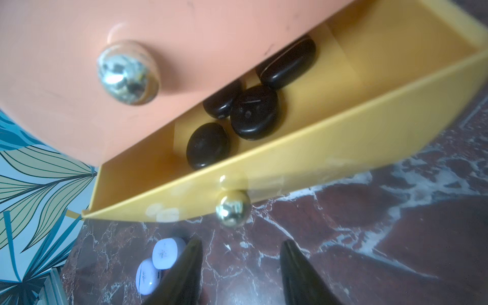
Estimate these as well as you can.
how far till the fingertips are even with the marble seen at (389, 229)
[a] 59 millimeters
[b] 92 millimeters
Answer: a
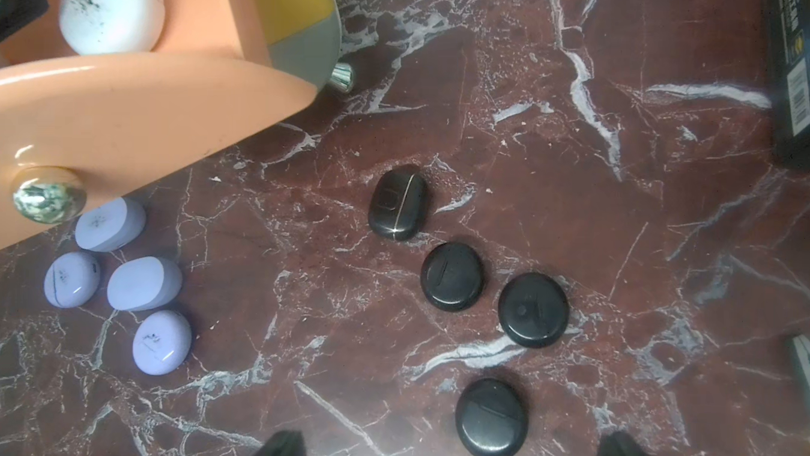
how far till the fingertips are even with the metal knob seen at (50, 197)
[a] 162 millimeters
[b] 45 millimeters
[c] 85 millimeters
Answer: c
